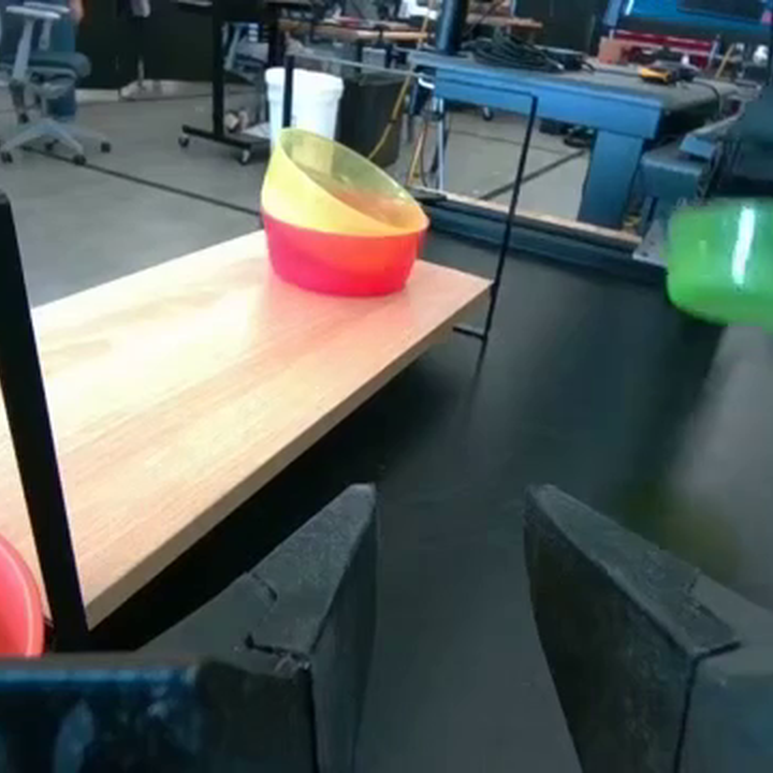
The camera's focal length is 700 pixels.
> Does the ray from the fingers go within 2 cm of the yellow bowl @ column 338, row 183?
no
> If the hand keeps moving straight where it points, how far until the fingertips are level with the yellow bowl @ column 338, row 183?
about 398 mm
